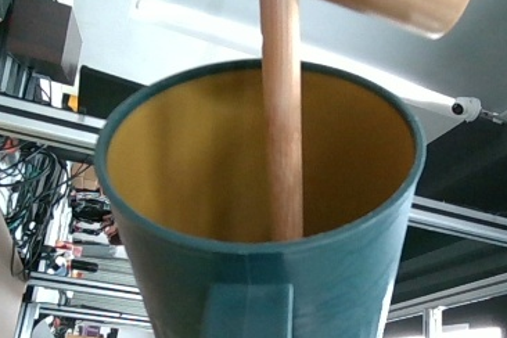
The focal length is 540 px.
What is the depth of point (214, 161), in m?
0.159
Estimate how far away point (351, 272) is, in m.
0.111
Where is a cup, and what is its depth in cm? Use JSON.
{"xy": [268, 327], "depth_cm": 10.0}
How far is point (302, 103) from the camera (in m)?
0.158
